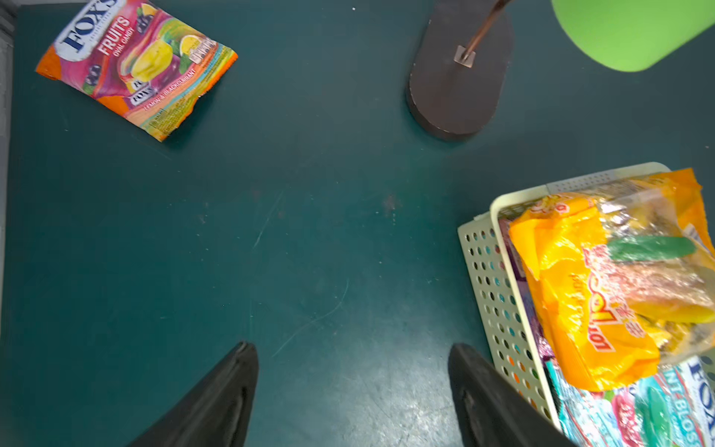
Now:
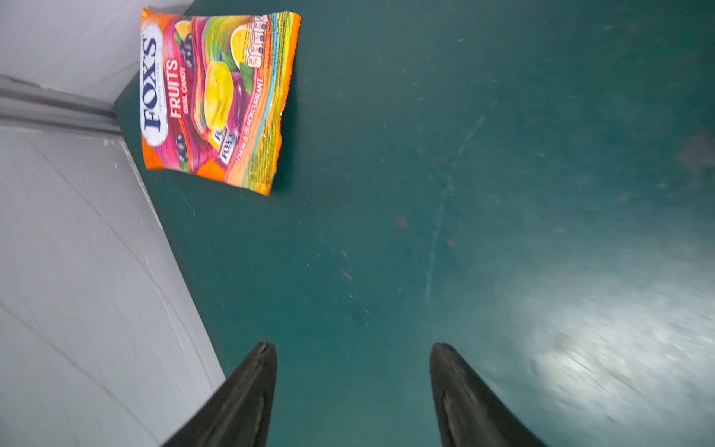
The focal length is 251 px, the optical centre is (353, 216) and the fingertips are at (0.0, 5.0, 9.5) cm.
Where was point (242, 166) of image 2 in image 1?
[148, 113]
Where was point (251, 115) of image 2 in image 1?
[175, 85]
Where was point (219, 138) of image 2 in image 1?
[137, 86]
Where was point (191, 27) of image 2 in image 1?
[155, 13]
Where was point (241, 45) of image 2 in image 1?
[189, 45]
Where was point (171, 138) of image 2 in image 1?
[87, 63]
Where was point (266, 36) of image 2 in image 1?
[210, 51]
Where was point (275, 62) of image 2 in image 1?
[210, 67]
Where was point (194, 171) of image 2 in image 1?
[96, 96]
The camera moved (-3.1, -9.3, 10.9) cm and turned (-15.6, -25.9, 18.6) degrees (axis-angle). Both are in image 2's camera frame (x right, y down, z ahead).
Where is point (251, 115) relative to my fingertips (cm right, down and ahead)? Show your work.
In image 1: (175, 85)
Lens distortion: small, but non-square pixels can throw off triangulation
Estimated depth ≈ 20.7 cm
Right of the camera ≈ -8.4 cm
Down from the camera ≈ -7.8 cm
From the fingertips = (right, down, depth) - fingertips = (-8.4, -7.8, 20.7) - (0.0, 5.0, 9.5) = (-8.4, -12.8, 11.2) cm
Is that point where the fingertips would close? no
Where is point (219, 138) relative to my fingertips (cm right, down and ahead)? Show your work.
In image 1: (137, 86)
Lens distortion: small, but non-square pixels can throw off triangulation
Estimated depth ≈ 22.1 cm
Right of the camera ≈ -11.8 cm
Down from the camera ≈ -6.4 cm
From the fingertips = (right, down, depth) - fingertips = (-11.8, -6.4, 22.1) - (0.0, 5.0, 9.5) = (-11.8, -11.4, 12.6) cm
Is that point where the fingertips would close? no
